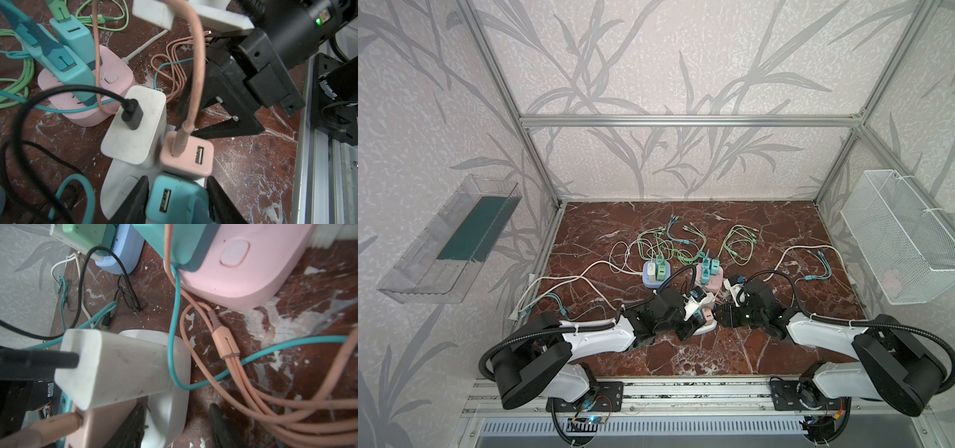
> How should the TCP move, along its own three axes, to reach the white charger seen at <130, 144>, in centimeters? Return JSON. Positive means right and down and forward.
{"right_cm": -3.1, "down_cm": -3.2, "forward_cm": 0.4}
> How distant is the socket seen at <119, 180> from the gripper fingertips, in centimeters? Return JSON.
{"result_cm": 5.8}
